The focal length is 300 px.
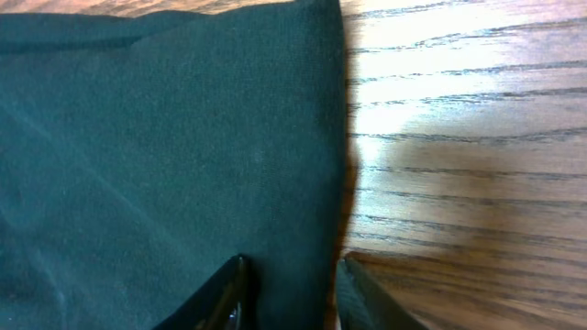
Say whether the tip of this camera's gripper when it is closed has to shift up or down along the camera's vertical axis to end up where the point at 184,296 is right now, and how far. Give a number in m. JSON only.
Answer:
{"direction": "down", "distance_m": 0.020}

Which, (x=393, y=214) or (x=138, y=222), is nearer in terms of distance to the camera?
(x=393, y=214)

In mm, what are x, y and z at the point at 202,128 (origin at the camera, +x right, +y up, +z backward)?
(-33, 13, -110)

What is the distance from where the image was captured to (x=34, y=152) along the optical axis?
0.490 feet

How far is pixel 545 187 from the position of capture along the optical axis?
82mm

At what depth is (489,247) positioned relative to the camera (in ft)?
0.285

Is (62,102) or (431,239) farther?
(62,102)

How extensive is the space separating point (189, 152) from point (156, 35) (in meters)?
0.048

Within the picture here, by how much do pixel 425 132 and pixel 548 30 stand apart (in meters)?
0.041

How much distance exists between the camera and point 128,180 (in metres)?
0.124

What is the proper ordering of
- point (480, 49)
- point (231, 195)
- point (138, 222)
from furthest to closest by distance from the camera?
point (138, 222) → point (231, 195) → point (480, 49)

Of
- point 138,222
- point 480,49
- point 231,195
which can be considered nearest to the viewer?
point 480,49

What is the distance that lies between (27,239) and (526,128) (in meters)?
0.223

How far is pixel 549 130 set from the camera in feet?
0.266

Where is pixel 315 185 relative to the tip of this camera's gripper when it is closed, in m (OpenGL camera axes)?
(0.009, 0.028, -0.004)

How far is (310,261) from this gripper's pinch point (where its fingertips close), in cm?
0.9

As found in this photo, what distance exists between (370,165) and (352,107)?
0.021 m

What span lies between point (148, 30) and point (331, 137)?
0.086 m

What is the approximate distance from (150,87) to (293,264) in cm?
8.6

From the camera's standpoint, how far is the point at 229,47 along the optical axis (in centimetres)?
10.1

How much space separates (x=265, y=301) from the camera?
0.344 feet

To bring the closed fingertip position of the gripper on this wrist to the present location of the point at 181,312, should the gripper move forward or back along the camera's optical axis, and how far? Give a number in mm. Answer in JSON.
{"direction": "back", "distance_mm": 35}

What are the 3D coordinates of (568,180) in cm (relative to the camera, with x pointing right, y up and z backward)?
(7.5, -0.4, -8.0)

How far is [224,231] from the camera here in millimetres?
110

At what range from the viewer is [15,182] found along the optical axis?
0.157m

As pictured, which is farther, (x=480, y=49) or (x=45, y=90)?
(x=45, y=90)

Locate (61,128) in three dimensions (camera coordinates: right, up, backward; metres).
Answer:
(-0.104, 0.016, -0.133)
